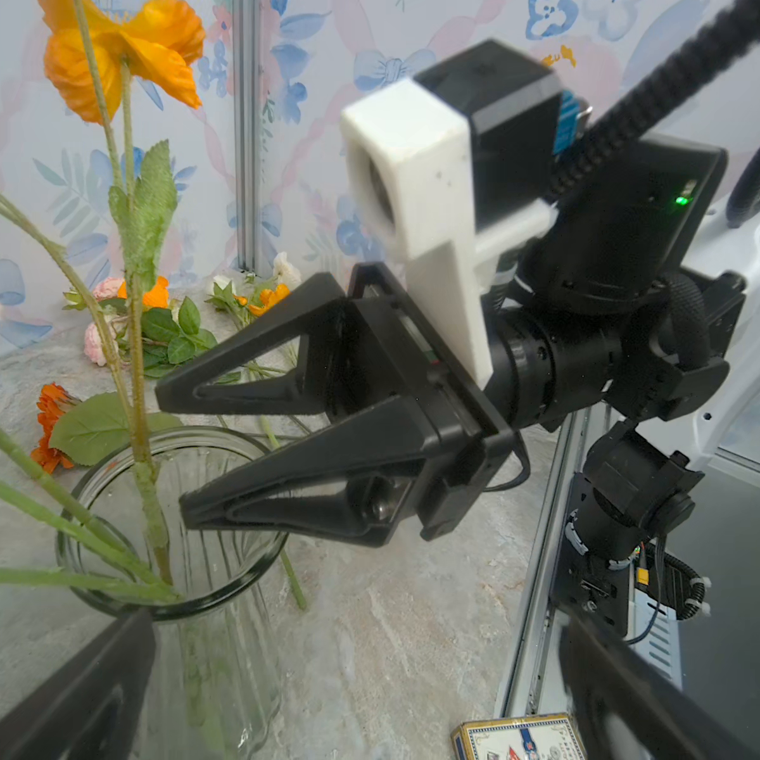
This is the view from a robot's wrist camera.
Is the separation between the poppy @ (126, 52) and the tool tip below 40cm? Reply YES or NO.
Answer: YES.
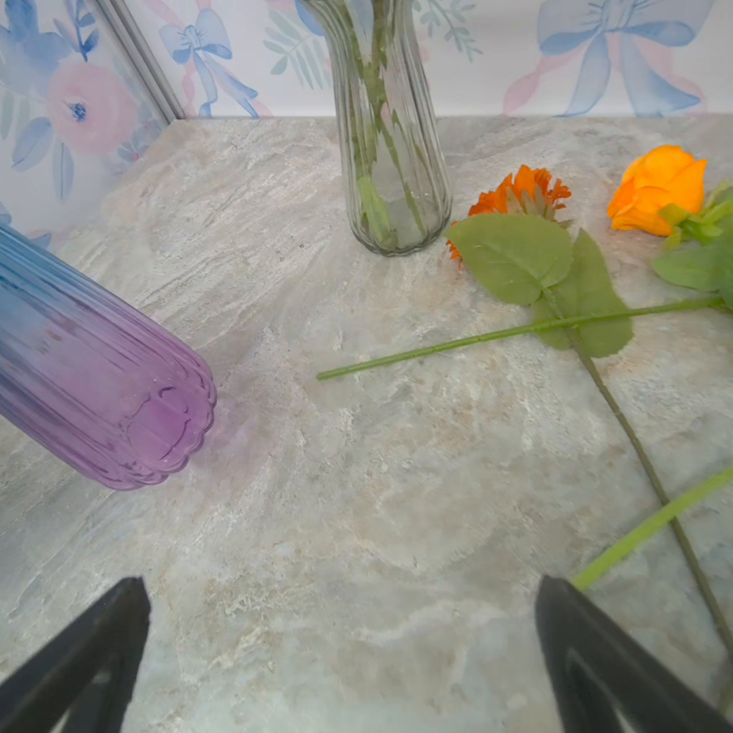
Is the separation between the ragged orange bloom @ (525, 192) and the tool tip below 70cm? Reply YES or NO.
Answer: YES.
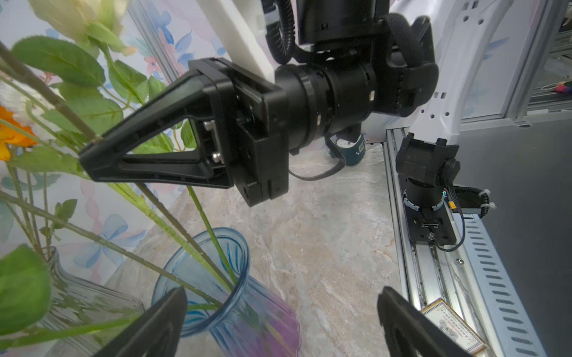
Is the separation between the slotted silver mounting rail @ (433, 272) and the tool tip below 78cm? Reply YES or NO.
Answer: YES.
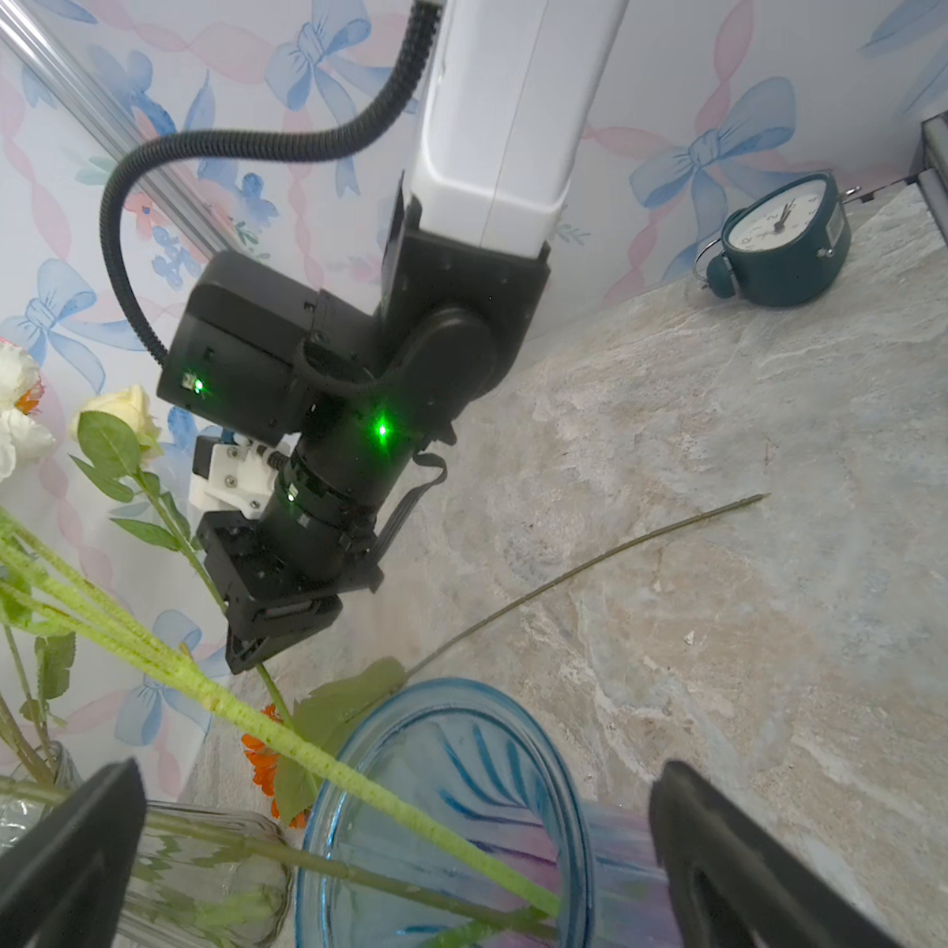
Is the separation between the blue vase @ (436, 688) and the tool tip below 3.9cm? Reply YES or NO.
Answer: NO.
